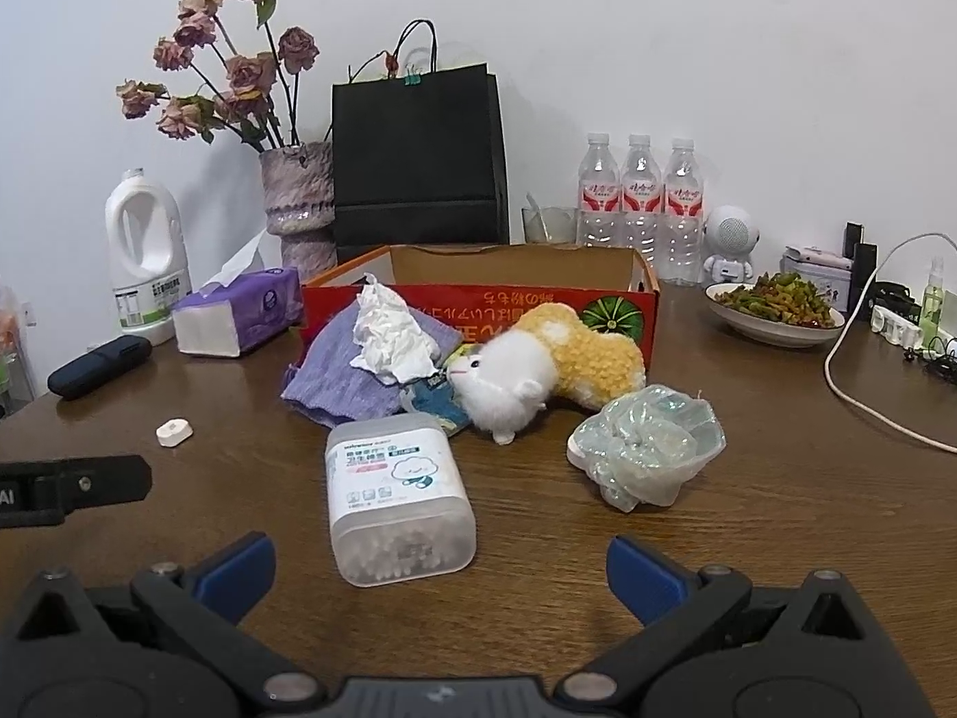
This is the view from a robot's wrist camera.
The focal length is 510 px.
Estimate depth: the wooden table at (x=749, y=506). Report lengths in cm.
25.0cm.
Estimate depth: the plush sheep at (x=551, y=362). Report lengths in cm.
33.3cm.
Estimate depth: the crumpled plastic bag at (x=647, y=451). Report lengths in cm.
24.0cm.
Estimate depth: the cotton swab box at (x=396, y=496). Report lengths in cm.
21.9cm.
Estimate depth: the purple pouch at (x=359, y=376). Report lengths in cm.
37.7cm.
Estimate the cotton swab box at (x=396, y=496)'s real width, not how big it looks in the image. Report lengths in cm.
6.1cm.
